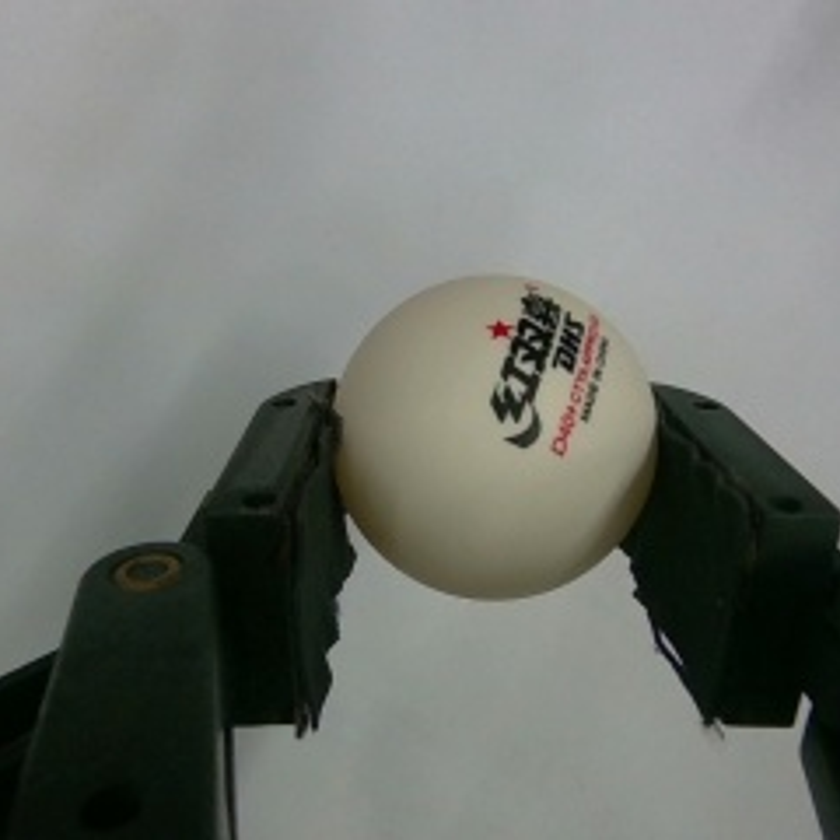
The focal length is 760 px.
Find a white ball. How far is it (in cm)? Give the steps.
Location: (495, 411)
Endpoints: (344, 437), (652, 437)
Size in the image = 652 − 344 = 308 px
Real size ≈ 3.7 cm
Distance = focal length × real size ÷ size in the image = 760 × 3.7 ÷ 308 = 9.1 cm
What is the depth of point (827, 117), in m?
0.219
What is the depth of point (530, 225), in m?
0.210
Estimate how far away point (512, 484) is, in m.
0.085
